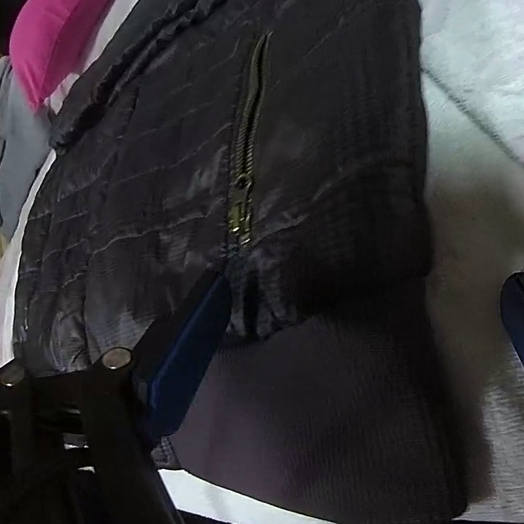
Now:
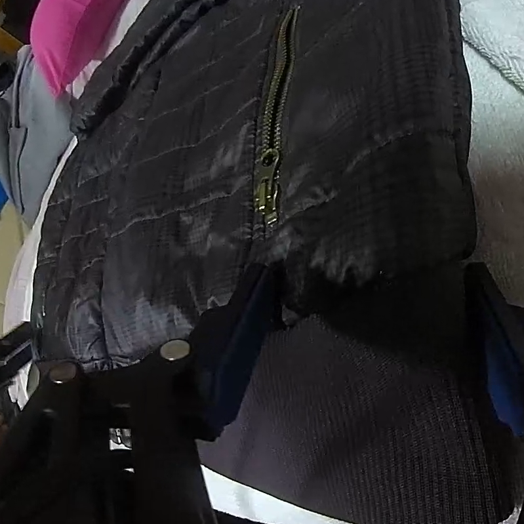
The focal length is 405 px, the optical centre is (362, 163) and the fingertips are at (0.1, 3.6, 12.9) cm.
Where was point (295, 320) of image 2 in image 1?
[269, 334]
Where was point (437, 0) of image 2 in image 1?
[398, 36]
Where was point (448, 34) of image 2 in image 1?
[407, 69]
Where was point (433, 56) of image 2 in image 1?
[392, 90]
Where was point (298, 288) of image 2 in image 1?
[272, 304]
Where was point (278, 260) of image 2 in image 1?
[251, 278]
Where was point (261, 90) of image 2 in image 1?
[235, 115]
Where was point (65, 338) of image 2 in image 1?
[49, 351]
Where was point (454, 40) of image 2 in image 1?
[412, 75]
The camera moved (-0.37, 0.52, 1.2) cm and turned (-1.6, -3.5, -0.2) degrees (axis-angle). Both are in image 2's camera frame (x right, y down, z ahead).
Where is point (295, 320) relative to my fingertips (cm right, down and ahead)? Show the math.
In image 1: (269, 334)
Lens distortion: too large to triangulate
Estimated depth: about 12.0 cm
Right of the camera: about -2.1 cm
Down from the camera: about 5.0 cm
Offset = (right, down, depth) - fingertips = (-2.1, 5.0, 12.0) - (0.1, 3.6, 12.9) = (-2.2, 1.4, -0.9) cm
Between the fingers? maybe
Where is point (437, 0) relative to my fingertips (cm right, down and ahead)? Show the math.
In image 1: (398, 36)
Lens distortion: too large to triangulate
Estimated depth: about 13.5 cm
Right of the camera: about 2.7 cm
Down from the camera: about -5.8 cm
Offset = (right, down, depth) - fingertips = (2.7, -5.8, 13.5) - (0.1, 3.6, 12.9) = (2.6, -9.4, 0.6) cm
Between the fingers? no
